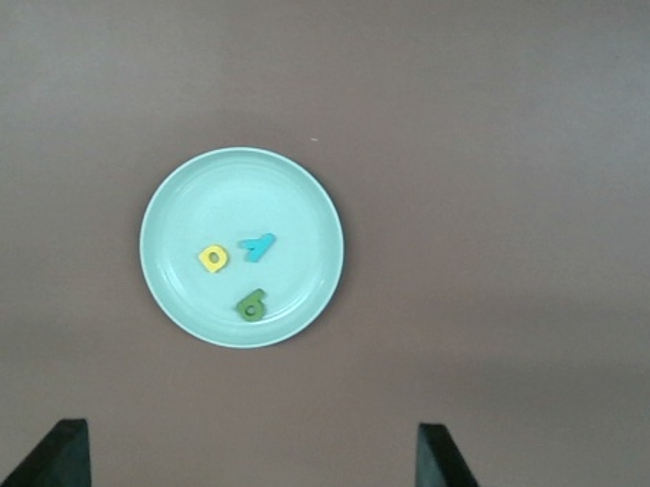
What's the distance to the surface at (x=388, y=241) from the camera position? Roughly is fine.
Answer: ~57 cm
Guess how far the green plate at (x=307, y=196) is from the lens. Roughly is fine.
Answer: ~55 cm
Work out how far the surface at (x=402, y=131) is from the camera's viewpoint. Roughly is fine.
Answer: ~55 cm
Where along the depth axis is the surface at (x=23, y=284), counting from the camera? Roughly is fine.
Answer: ~57 cm
Distance of the surface at (x=521, y=68) from the lens? Roughly is fine.
Answer: ~54 cm
Camera distance of the surface at (x=248, y=238)? Roughly is fine.
Answer: ~56 cm
